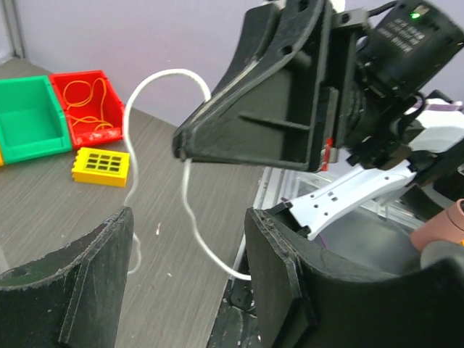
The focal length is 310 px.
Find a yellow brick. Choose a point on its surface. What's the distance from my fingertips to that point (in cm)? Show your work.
Where the fingertips would meet: at (192, 213), depth: about 14.9 cm
Yellow brick: at (100, 168), depth: about 60.4 cm
Ahead = object depth - fingertip depth = 60.4 - 14.9 = 45.5 cm
Right of the fingertips: about -18.8 cm
Down from the fingertips: about -3.0 cm
Total distance = sqrt(ahead^2 + right^2 + down^2) = sqrt(45.5^2 + (-18.8)^2 + (-3.0)^2) = 49.3 cm
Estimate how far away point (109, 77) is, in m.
0.806
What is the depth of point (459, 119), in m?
0.398
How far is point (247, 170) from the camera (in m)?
0.734
